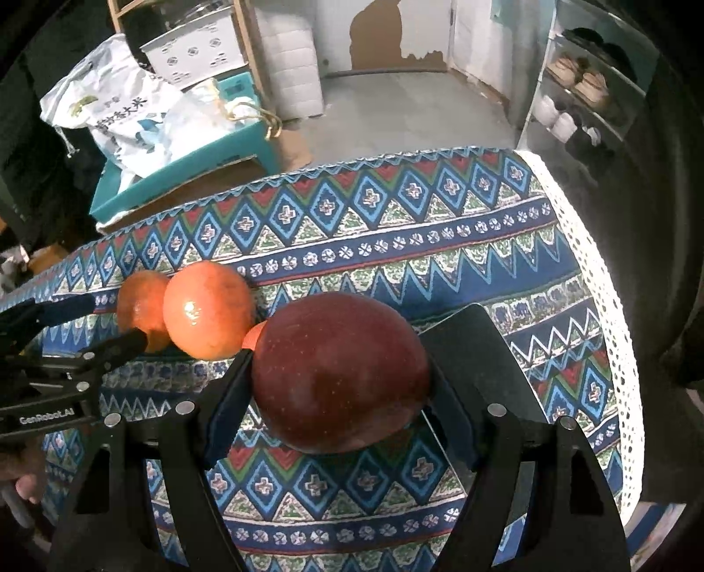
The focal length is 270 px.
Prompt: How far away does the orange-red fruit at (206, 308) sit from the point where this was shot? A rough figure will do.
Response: 14 centimetres

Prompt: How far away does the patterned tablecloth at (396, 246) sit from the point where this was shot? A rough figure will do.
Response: 21 centimetres

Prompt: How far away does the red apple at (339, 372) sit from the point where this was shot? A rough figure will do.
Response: 8 centimetres

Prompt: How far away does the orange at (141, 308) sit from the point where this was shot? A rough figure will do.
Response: 15 centimetres

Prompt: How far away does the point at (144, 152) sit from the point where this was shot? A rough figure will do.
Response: 36 centimetres

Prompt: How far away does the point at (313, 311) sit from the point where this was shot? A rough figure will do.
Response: 10 centimetres

